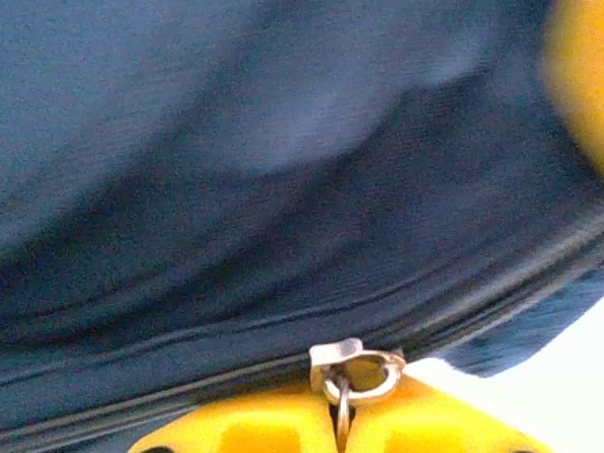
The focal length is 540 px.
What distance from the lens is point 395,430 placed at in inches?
2.83

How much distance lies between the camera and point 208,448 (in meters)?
0.067

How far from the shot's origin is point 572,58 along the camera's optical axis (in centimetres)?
8.8

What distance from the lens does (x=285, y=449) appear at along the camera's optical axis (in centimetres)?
7.4

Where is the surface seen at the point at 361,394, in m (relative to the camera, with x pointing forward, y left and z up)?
(0.078, -0.009, -0.024)

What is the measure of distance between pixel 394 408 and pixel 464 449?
0.038ft

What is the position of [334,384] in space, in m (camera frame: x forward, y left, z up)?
(0.081, -0.005, -0.024)

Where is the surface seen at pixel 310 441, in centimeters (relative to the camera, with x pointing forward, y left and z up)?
(6.8, -0.1, -2.7)

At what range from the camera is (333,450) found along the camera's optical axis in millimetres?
66

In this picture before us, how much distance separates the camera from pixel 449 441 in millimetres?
71

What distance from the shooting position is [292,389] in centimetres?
8.3

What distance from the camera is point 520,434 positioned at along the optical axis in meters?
0.068

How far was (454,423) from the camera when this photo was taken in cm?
7.1
